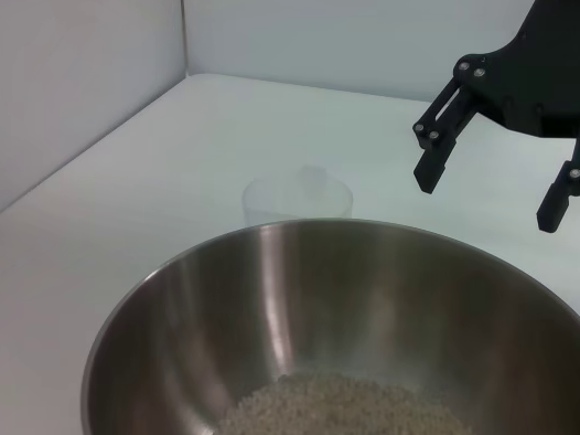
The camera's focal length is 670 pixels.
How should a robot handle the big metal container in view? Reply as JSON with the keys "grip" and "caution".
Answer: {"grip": "pinch the rim with one finger inside and one outside", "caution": "keep it level so the grainy contents don't spill"}
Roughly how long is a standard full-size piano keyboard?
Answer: About 1.2 metres
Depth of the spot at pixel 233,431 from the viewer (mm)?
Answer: about 353 mm
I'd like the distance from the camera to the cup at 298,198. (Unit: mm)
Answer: about 582 mm
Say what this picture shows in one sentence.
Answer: A shiny metal bowl holding pale grains stands on a white surface, with a small translucent container behind it and a black gripper at the upper right.
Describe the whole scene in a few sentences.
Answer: A white work surface is bordered by plain pale walls at the back and left. A large brushed-metal bowl with pale granules in it fills the lower part of the view, and a small clear or whitish cup-like item sits just beyond its rim. Black gripper fingers reach in from the upper right.
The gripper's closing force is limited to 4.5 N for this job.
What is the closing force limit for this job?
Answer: 4.5 N
